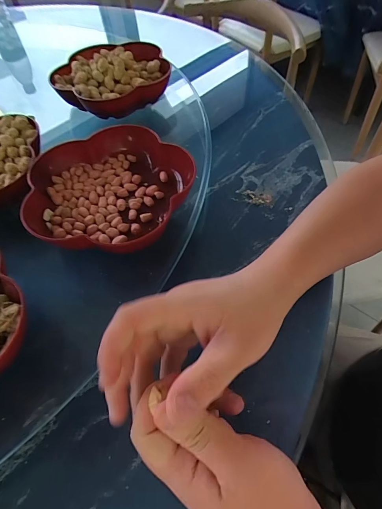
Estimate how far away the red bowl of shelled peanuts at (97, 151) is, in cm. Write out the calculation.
Opposite edges: (27, 181), (194, 181)
True size ≈ 18.8 cm
Size in the image = 194 - 27 = 167 px
Focal length ≈ 310 px
Distance from the camera = focal length × true size / size in the image = 310 × 18.8 / 167 = 34.9 cm
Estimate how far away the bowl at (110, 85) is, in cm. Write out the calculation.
Opposite edges: (49, 83), (171, 74)
True size ≈ 19.4 cm
Size in the image = √((171 - 49)² + (83 - 74)²) = 122 px
Distance from the camera = focal length × true size / size in the image = 310 × 19.4 / 122 = 49.3 cm
